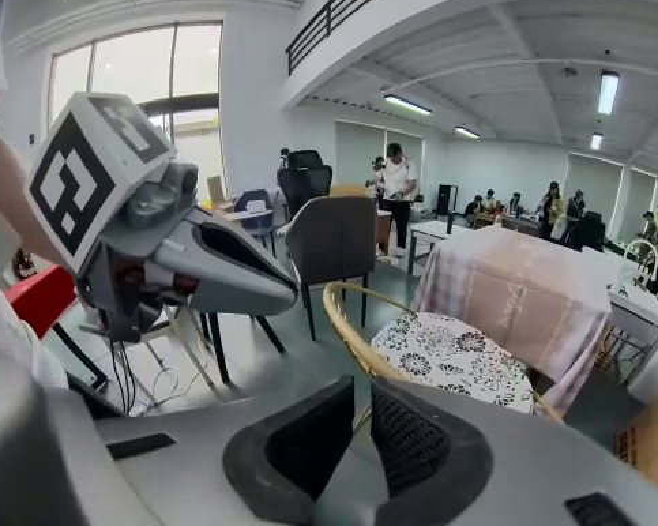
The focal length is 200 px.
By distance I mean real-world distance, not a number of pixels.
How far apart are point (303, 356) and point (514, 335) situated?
3.170 feet

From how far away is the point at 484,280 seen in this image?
0.55 m

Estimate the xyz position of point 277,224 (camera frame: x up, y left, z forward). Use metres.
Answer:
(0.501, 0.671, 2.642)

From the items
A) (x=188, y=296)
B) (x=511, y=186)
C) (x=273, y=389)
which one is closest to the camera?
(x=188, y=296)

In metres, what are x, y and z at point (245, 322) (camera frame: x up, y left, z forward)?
(-0.392, 0.567, 1.329)

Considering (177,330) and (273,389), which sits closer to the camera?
(177,330)

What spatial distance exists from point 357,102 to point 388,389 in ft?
16.42

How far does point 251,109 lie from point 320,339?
408.0 cm

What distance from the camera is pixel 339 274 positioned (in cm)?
95.6

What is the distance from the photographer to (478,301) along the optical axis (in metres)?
0.58

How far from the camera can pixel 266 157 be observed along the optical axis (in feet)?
12.06

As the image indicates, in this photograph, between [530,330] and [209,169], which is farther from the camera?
[209,169]

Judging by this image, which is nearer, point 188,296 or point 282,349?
point 188,296

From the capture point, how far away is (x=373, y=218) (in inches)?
33.33

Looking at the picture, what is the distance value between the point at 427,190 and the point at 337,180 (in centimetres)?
280.8

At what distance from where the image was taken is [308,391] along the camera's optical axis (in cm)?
8.6

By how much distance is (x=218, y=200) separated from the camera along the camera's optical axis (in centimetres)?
338.9

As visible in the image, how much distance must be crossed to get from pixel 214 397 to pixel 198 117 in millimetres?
4588

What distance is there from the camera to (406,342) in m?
0.50

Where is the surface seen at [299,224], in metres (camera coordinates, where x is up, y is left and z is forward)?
(0.145, 0.113, 0.766)

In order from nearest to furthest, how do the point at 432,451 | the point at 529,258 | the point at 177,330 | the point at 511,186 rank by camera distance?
1. the point at 432,451
2. the point at 529,258
3. the point at 177,330
4. the point at 511,186

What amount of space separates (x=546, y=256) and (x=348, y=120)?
4.60 m

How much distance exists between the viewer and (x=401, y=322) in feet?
1.80
